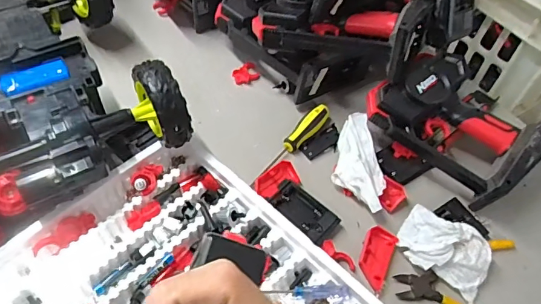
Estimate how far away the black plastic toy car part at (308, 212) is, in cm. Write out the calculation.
Edges: (279, 187), (332, 235)
Physical size parallel to the image plane ≈ 8.2 cm
Size in the image = √((332 - 279)² + (235 - 187)²) = 72 px
Focal length ≈ 450 px
Distance = focal length × physical size / size in the image = 450 × 8.2 / 72 = 51.2 cm
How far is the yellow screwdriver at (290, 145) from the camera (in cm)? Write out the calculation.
Edges: (328, 108), (250, 186)
Physical size parallel to the image plane ≈ 13.8 cm
Size in the image = √((328 - 250)² + (186 - 108)²) = 110 px
Distance = focal length × physical size / size in the image = 450 × 13.8 / 110 = 56.5 cm
